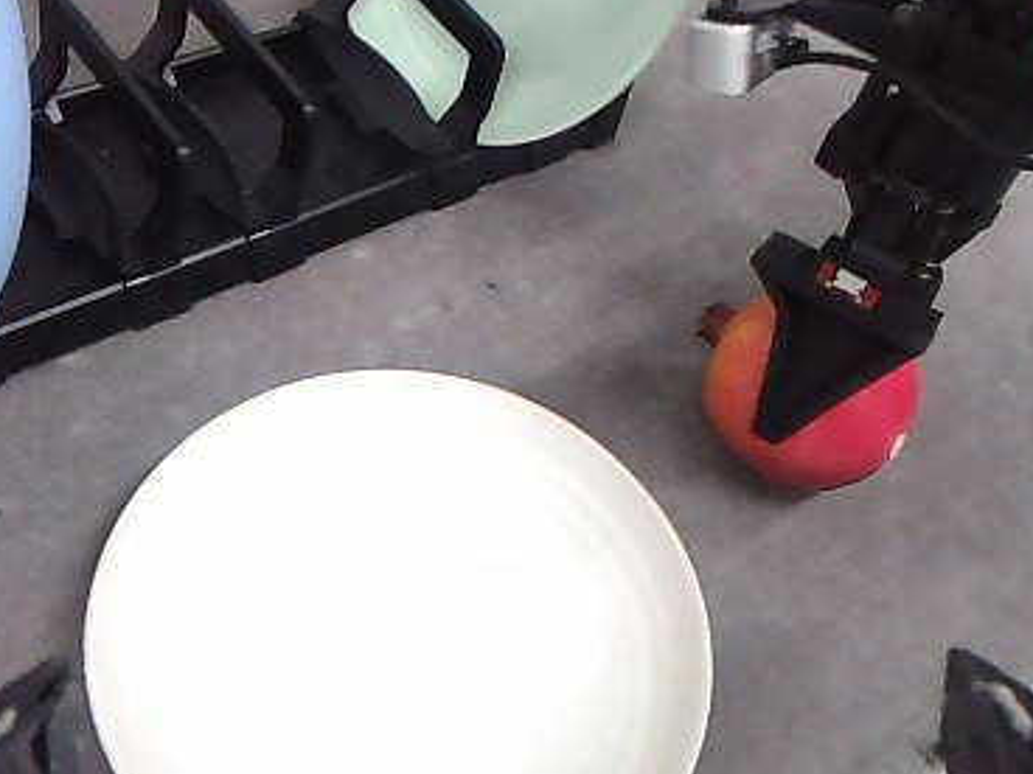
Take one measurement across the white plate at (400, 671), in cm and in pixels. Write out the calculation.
Real size: about 20.4 cm
Opposite edges: (88, 661), (708, 661)
Size in the image = 708 - 88 = 620 px
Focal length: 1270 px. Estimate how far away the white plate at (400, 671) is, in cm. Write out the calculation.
Depth = focal length * real size / size in the image = 1270 * 20.4 / 620 = 41.8 cm
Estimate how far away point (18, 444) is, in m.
0.460
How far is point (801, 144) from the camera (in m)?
0.646
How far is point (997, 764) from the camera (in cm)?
11.1
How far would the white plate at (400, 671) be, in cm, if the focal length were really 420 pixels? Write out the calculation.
Depth = focal length * real size / size in the image = 420 * 20.4 / 620 = 13.8 cm
